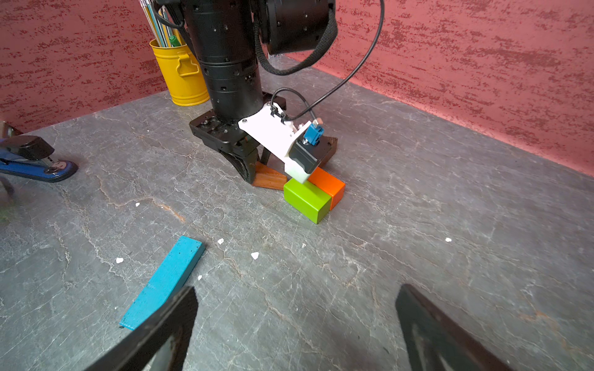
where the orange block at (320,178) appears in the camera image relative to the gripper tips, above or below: above
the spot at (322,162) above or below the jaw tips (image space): above
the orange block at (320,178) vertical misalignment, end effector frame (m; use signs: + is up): -0.039
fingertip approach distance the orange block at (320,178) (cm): 20.1
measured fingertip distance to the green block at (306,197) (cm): 17.9
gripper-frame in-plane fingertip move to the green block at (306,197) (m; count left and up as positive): (-0.014, -0.050)
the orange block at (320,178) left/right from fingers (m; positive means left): -0.035
